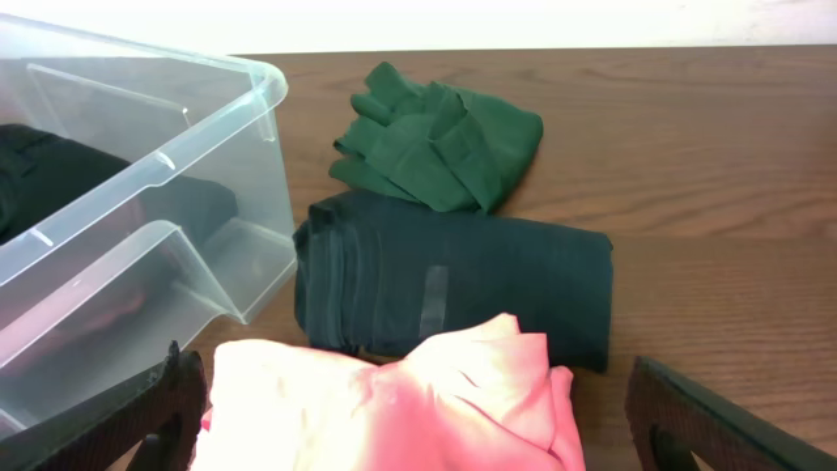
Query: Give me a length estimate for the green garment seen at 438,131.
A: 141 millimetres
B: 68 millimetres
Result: A
